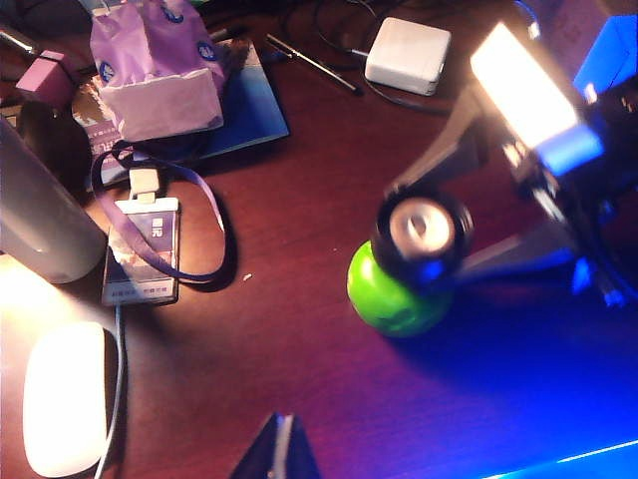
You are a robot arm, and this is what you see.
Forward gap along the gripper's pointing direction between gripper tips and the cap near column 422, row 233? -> Roughly 187 mm ahead of the tips.
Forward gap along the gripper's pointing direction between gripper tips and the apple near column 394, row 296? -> Roughly 188 mm ahead of the tips.
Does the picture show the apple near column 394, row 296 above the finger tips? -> Yes.
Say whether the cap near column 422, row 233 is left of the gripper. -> No
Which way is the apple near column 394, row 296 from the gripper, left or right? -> Hmm, right.
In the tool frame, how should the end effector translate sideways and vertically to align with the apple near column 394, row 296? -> You'd move 53 mm to the right and 105 mm down.
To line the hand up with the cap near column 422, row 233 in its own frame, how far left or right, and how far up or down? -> The alignment correction needed for the cap near column 422, row 233 in the gripper's frame is 67 mm to the right and 54 mm down.
